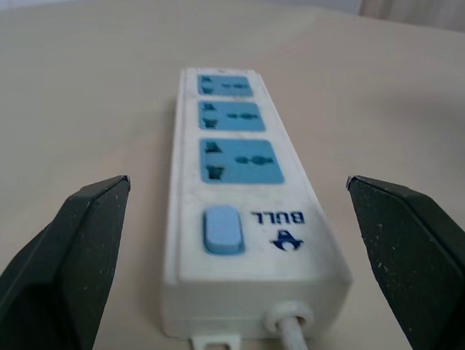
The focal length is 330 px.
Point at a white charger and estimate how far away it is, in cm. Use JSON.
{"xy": [255, 267], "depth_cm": 9.4}
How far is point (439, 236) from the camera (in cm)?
6.5
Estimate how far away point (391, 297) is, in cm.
7.9
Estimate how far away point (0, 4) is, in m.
0.459
